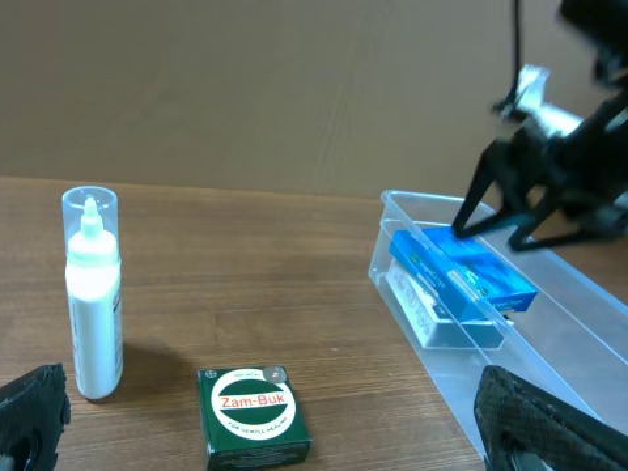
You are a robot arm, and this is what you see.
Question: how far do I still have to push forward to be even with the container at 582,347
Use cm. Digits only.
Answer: 20.6

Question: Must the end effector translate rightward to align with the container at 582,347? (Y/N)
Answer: Y.

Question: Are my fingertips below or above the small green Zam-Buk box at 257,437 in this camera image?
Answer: Above.

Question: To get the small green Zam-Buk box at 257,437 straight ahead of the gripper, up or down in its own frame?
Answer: down

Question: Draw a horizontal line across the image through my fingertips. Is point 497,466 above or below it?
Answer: Below.

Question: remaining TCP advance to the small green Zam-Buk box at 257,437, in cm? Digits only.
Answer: 10.6

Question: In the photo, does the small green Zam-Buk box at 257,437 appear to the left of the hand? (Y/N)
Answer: Y.

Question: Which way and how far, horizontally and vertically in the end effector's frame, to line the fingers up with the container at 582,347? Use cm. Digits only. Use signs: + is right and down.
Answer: [25.8, 16.6]

